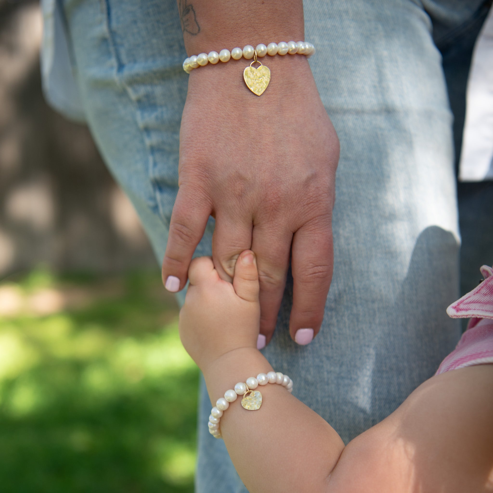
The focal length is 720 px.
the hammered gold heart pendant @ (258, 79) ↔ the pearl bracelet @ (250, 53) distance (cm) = 1.3
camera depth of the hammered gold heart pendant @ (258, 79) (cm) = 34.7
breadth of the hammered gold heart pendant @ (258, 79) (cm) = 1.2
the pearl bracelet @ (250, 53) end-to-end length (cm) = 6.3
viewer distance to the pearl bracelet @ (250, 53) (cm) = 34.6
